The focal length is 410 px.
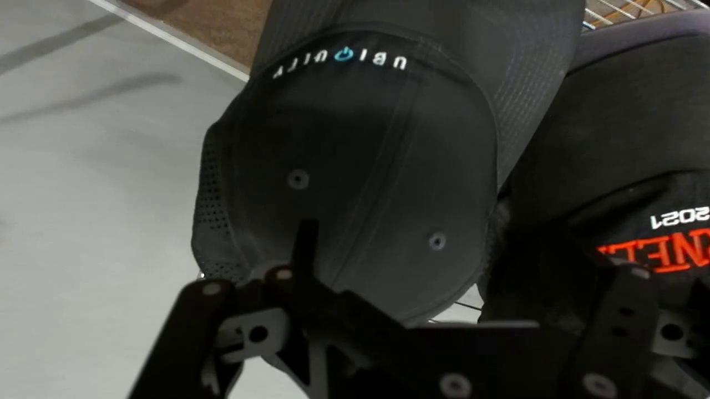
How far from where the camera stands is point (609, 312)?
92 millimetres

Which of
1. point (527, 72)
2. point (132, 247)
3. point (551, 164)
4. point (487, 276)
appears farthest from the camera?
point (132, 247)

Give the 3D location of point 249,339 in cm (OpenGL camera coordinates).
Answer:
(-3.0, -3.9, -11.4)

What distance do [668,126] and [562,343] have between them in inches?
7.90

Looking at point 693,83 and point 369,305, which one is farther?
point 693,83

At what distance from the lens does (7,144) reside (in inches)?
22.14

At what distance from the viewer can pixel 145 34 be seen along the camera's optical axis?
106.3cm

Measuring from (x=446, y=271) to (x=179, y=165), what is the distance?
2.125ft

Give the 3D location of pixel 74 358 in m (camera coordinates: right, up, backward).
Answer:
(-0.287, -0.161, -0.411)

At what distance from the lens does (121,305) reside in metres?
0.476

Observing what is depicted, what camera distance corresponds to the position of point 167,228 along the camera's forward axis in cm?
60.2

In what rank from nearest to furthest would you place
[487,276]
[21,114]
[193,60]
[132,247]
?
[487,276] → [132,247] → [21,114] → [193,60]

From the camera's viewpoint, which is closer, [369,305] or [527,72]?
[369,305]

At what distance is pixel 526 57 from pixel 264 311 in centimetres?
18.6

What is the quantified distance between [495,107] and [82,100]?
76.4 cm

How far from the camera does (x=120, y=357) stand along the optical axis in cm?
43.5

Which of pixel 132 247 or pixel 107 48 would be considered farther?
pixel 107 48

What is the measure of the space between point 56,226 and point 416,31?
0.521m

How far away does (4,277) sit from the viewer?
17.00 inches

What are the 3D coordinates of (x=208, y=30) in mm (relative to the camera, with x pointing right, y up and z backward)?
(-427, 487, -1161)

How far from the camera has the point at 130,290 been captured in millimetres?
497

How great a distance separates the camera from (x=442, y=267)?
7.76 inches

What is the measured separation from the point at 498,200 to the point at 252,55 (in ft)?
3.597
